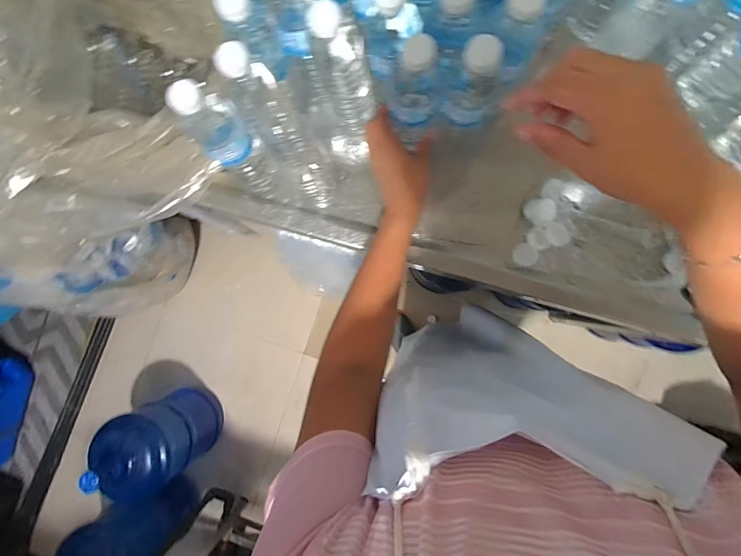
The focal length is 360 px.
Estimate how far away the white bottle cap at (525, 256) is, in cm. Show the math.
Endpoints: (512, 255), (539, 255)
Actual size ≈ 3.8 cm
Apparent size = 539 − 512 = 27 px
Distance = focal length × actual size ÷ apparent size = 360 × 3.8 ÷ 27 = 50.7 cm
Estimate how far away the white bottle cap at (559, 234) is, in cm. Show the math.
Endpoints: (544, 234), (571, 234)
Actual size ≈ 3.7 cm
Apparent size = 571 − 544 = 27 px
Distance = focal length × actual size ÷ apparent size = 360 × 3.7 ÷ 27 = 49.3 cm
